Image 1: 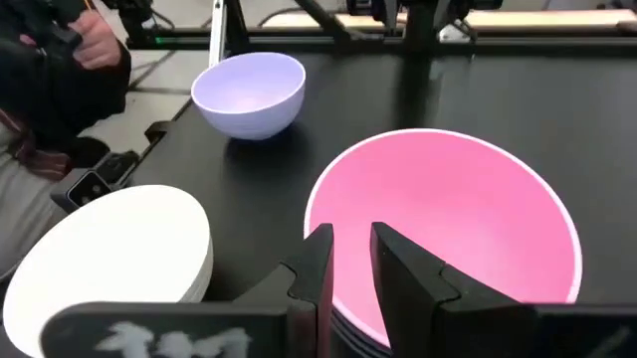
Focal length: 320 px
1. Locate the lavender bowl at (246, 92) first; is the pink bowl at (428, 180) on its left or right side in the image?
right
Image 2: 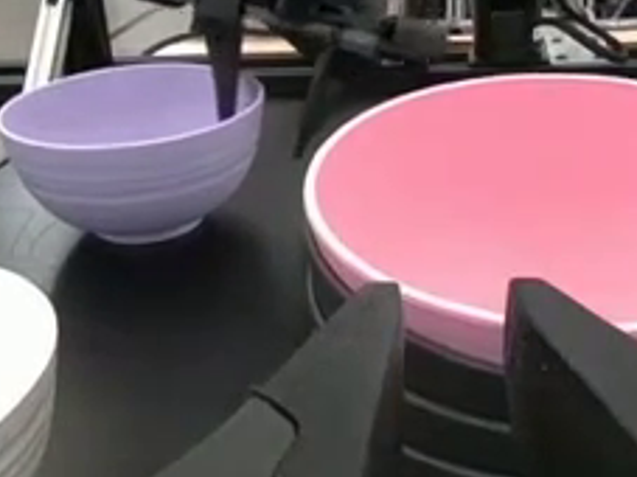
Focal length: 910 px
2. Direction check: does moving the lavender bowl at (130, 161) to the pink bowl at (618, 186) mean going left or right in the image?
right
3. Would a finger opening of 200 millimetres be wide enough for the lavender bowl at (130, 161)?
yes
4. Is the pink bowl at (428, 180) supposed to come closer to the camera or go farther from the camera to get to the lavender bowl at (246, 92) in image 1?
farther
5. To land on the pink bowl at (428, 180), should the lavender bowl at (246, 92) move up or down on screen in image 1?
down
